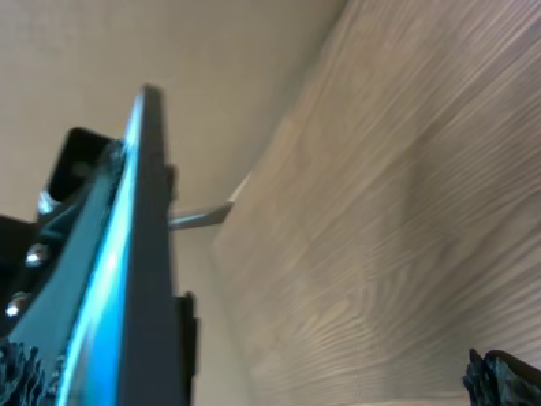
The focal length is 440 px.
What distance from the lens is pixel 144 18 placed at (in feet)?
1.285

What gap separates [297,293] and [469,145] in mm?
372

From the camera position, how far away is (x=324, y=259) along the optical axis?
1.854 ft

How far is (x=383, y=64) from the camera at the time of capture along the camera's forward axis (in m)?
0.411

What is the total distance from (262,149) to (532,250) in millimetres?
437

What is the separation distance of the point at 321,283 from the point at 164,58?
0.333m

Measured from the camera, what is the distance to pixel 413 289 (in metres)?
0.426

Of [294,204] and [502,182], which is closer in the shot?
[502,182]

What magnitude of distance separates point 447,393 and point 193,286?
64.8cm

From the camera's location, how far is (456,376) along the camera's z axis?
39.4cm

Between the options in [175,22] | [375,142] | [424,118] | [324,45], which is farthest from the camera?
[324,45]

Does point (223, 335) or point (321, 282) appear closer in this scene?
point (321, 282)

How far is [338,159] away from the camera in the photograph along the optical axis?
19.72 inches

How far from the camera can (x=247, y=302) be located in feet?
2.776

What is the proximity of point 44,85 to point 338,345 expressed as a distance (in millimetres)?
452

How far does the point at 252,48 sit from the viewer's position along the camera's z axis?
0.475 m

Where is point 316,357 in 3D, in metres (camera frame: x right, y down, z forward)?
(0.065, 0.221, 0.633)

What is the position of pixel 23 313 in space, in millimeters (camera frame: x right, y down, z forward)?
(-79, 36, 140)

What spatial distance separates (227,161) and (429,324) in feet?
1.326

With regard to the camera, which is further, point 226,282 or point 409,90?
point 226,282

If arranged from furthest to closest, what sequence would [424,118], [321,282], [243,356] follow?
[243,356], [321,282], [424,118]

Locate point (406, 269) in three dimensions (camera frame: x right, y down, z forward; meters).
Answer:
(0.132, 0.065, 0.431)

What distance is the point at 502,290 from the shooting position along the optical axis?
13.35 inches
